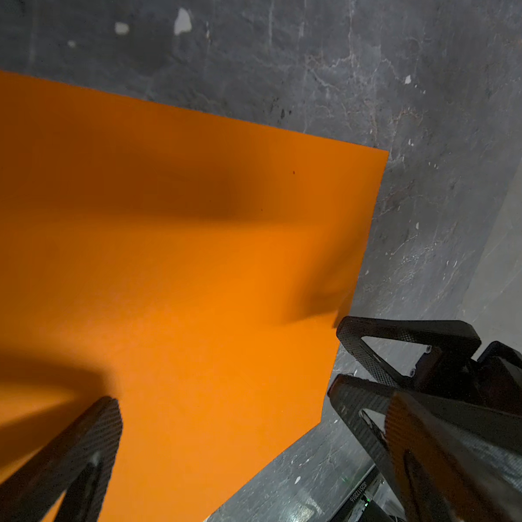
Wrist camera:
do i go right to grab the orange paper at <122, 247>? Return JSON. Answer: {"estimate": false}
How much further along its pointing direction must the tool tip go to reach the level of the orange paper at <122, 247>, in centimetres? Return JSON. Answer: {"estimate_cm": 1.5}
